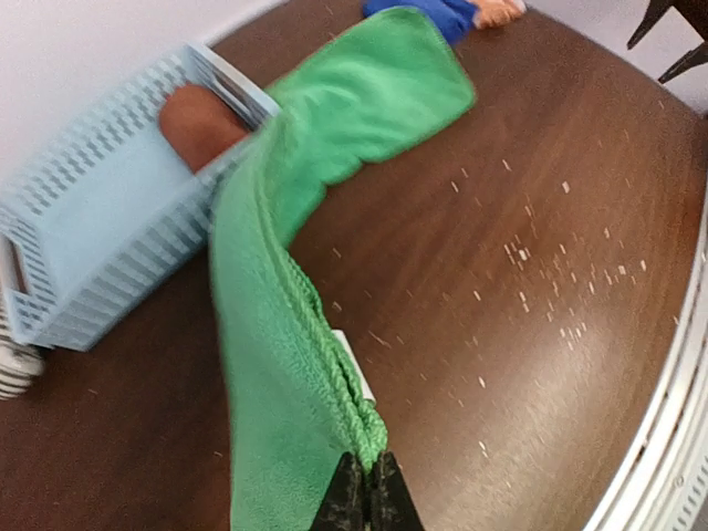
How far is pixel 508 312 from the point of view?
297mm

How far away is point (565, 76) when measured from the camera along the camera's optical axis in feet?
1.36

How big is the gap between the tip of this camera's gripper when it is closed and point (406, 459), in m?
0.19

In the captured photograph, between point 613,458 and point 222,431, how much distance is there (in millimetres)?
329

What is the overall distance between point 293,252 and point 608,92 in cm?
48.5

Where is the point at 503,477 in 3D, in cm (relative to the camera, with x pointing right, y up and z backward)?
(10.9, -15.6, -24.7)

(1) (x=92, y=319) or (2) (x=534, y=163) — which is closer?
(1) (x=92, y=319)

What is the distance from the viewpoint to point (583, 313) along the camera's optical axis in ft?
0.96

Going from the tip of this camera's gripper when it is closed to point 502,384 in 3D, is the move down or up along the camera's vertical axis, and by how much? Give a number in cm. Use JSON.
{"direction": "down", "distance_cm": 3.3}

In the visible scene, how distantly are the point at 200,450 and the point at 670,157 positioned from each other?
631 mm

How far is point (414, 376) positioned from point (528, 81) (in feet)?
1.30

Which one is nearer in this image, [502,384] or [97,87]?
[502,384]

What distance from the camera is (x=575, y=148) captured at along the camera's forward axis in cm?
36.4

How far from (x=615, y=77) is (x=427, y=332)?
0.50 meters

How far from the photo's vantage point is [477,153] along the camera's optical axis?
358 mm

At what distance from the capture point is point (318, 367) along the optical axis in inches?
4.43

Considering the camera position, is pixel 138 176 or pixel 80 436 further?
pixel 138 176

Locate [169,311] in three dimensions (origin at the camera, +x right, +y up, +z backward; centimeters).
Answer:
(-17.3, -3.1, -30.1)

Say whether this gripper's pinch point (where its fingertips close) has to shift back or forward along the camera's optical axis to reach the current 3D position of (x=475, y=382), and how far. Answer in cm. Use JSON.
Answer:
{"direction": "forward", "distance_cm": 18.3}

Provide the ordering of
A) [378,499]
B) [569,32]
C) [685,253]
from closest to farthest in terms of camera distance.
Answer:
[378,499], [685,253], [569,32]

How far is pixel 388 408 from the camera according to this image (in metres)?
0.27

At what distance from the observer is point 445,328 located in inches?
11.53

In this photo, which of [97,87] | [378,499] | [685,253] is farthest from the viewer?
[97,87]

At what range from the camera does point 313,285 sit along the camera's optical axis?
0.31 m

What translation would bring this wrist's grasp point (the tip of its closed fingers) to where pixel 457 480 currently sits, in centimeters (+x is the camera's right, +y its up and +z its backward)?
(7.0, -10.2, -15.5)

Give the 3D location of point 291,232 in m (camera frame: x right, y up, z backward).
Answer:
(-0.064, 0.039, -0.326)

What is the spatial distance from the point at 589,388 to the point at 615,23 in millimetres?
580
